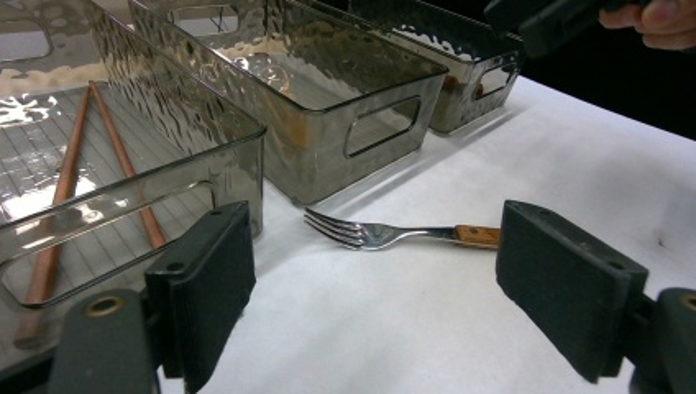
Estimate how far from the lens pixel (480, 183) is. approx. 30.9 centimetres
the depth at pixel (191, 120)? approx. 24.2 centimetres
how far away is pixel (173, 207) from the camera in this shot approx. 23.1 centimetres
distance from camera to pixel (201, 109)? approx. 22.5 centimetres
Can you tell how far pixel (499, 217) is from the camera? approx. 27.6 centimetres
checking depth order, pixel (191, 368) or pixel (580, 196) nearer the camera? pixel (191, 368)
